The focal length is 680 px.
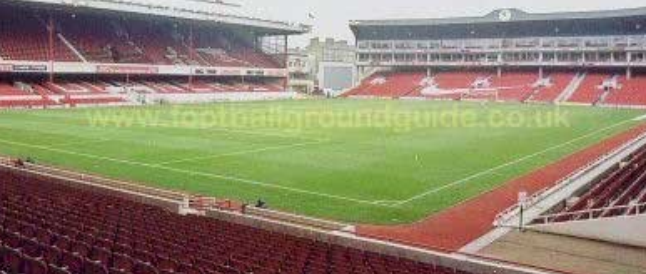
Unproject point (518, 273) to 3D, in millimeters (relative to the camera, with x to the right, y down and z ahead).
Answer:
(2894, 2024, 10428)

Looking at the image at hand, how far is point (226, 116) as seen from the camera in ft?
139

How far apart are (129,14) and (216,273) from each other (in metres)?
53.8

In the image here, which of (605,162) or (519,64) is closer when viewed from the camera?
(605,162)

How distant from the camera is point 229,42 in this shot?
251ft

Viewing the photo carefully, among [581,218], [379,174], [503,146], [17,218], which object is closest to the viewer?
[17,218]

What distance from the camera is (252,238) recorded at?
11.8 metres

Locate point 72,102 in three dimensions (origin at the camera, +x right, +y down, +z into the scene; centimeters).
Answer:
(-1831, -250, 4867)

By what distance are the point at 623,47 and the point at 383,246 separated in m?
67.2

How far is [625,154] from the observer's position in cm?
2404

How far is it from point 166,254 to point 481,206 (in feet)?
34.5

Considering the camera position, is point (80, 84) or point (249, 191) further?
point (80, 84)

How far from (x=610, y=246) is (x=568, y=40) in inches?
2652

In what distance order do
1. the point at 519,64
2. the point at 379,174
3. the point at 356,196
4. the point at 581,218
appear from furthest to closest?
the point at 519,64, the point at 379,174, the point at 356,196, the point at 581,218

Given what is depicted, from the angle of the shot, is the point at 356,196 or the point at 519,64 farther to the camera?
the point at 519,64

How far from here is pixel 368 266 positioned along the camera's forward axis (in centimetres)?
989

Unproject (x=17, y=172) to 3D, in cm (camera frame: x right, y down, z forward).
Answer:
(-859, 101, 1863)

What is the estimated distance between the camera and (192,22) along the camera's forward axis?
66012mm

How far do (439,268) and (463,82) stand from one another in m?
70.3

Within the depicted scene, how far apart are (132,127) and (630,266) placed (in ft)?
86.7

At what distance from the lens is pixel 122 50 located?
197 feet

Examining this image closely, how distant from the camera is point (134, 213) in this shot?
1263 cm

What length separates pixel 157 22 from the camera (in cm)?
6668
